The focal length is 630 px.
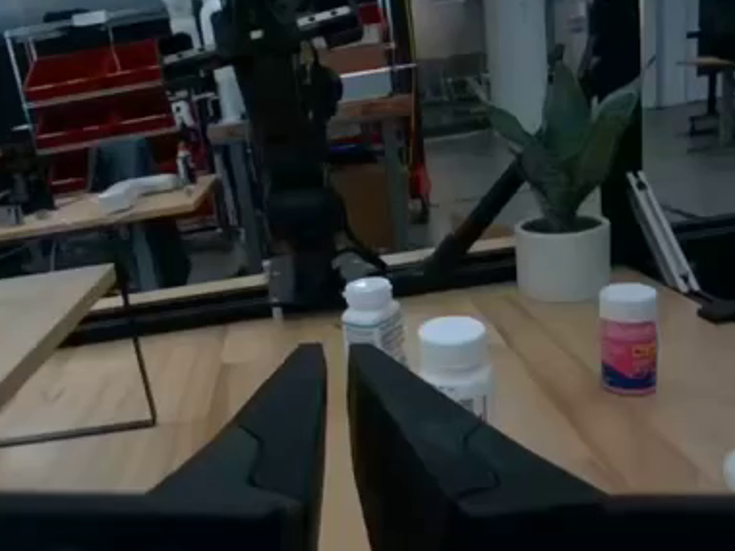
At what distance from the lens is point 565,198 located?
68.1 centimetres

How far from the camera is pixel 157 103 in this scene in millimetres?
4345

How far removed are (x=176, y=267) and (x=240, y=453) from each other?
267.1cm

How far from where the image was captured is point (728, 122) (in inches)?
203.47

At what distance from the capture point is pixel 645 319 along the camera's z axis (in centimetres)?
47.6

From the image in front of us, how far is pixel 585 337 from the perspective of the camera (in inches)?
23.60

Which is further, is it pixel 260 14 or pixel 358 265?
pixel 358 265

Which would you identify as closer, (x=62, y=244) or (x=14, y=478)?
(x=14, y=478)

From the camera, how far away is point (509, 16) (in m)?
4.808

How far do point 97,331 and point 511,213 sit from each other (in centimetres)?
53.6

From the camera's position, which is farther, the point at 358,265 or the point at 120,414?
the point at 358,265

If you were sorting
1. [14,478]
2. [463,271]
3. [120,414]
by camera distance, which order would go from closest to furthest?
[14,478]
[120,414]
[463,271]

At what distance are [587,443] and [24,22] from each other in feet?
16.856

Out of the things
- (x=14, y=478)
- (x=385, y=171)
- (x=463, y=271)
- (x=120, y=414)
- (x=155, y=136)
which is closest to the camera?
(x=14, y=478)

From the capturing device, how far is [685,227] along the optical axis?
0.809 metres

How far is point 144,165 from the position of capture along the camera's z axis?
9.477 feet

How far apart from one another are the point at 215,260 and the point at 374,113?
5.117 feet

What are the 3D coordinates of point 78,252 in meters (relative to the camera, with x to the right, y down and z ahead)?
(-1.238, -0.099, 2.551)

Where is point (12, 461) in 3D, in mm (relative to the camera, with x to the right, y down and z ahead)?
(-291, 153, 482)

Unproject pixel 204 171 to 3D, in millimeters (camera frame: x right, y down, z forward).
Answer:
(-690, -439, 2572)

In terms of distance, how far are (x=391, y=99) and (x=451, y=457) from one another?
7.726 ft

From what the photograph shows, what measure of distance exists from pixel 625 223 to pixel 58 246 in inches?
92.66

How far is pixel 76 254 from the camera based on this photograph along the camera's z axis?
2551 millimetres
